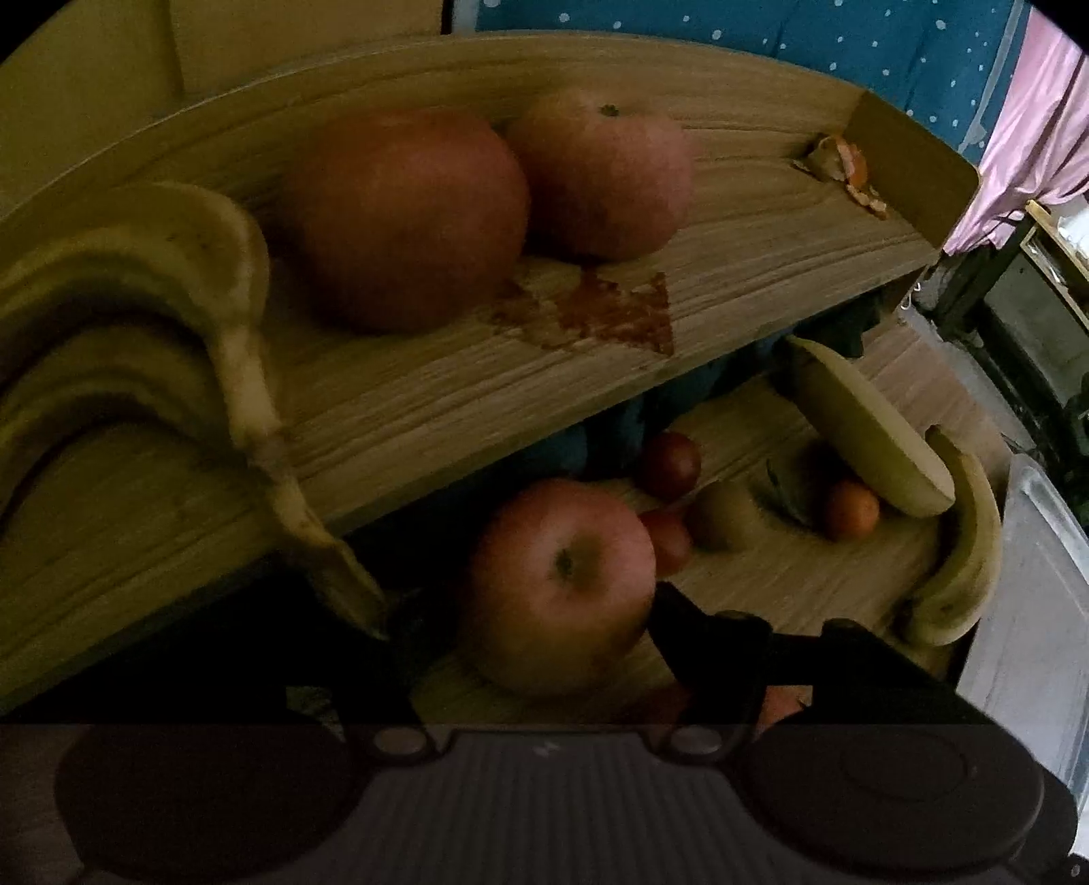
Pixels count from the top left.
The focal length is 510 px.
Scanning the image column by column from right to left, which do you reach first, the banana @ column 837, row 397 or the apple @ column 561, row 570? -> The banana
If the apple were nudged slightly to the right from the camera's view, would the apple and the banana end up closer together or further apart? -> Closer together
